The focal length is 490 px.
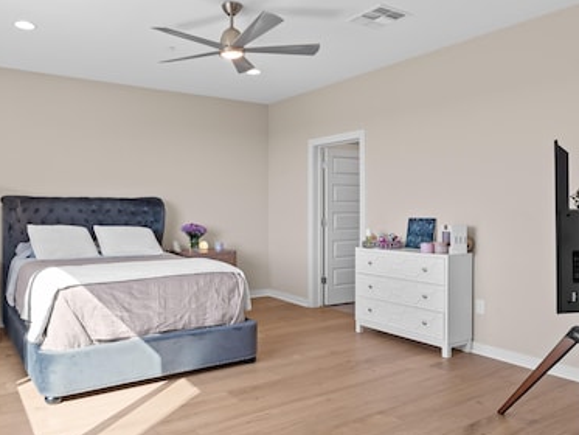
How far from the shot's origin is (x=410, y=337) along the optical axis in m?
4.45

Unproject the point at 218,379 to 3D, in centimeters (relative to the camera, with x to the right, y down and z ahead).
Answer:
(-52, 114, 342)

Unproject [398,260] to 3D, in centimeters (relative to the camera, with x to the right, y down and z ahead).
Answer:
(93, 37, 451)

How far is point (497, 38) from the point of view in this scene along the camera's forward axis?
412cm

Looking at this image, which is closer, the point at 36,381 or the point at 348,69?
the point at 36,381

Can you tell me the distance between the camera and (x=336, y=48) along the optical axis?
4376mm

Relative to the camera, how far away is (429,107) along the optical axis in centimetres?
463

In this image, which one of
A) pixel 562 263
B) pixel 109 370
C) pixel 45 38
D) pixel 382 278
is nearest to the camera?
pixel 562 263

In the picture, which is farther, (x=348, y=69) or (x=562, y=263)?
(x=348, y=69)

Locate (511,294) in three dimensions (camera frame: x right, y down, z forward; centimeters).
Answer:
(170, 60, 412)

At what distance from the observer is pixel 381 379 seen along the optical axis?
11.8 feet

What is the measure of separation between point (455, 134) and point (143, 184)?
3.29 m

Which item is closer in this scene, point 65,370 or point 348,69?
point 65,370

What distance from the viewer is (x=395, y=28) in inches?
155

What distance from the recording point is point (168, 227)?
5663mm

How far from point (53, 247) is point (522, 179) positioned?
4.00 meters

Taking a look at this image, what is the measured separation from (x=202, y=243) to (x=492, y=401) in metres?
3.39

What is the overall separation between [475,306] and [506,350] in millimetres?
394

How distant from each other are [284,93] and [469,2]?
2808mm

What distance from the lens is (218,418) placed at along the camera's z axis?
2.80 m

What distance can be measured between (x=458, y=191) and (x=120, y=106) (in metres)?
3.62

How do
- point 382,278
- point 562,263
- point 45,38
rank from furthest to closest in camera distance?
point 382,278, point 45,38, point 562,263

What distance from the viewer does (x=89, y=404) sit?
291cm
